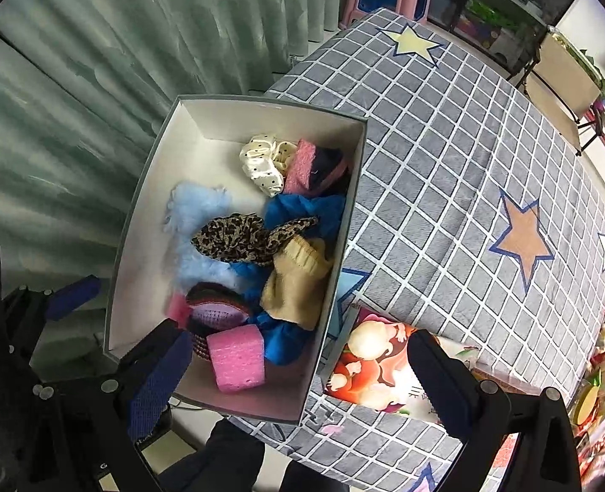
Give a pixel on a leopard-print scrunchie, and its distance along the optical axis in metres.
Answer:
[236,237], 0.231 metres

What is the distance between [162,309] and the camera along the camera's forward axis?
11.07 inches

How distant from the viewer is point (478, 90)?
31.8 cm

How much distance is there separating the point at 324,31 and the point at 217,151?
1.17m

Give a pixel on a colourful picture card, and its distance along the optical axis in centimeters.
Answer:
(376, 368), 21.1 centimeters

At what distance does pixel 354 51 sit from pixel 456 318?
0.42 m

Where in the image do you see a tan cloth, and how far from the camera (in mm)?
(296, 284), 220 mm

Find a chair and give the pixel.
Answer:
(562,79)

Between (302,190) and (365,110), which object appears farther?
(365,110)

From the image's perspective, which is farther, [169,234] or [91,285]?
[169,234]

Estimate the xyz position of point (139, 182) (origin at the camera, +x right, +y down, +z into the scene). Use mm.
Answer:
(-156, -62, 211)

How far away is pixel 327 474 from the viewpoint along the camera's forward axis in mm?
244

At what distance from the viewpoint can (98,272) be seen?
0.60 m

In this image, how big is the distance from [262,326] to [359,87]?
0.34 metres

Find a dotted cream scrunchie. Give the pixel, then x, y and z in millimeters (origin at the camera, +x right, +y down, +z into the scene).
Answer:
(260, 164), at (-41, -81, 249)

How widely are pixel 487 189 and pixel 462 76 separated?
0.719 feet

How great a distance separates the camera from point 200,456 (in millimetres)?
294

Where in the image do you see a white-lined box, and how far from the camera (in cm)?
[160,169], 23.6 cm

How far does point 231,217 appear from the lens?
239 mm

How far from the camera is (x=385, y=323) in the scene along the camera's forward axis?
221mm

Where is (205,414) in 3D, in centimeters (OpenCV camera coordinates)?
(-35.6, 61.2, 76.2)

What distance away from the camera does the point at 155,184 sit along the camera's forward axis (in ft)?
0.77
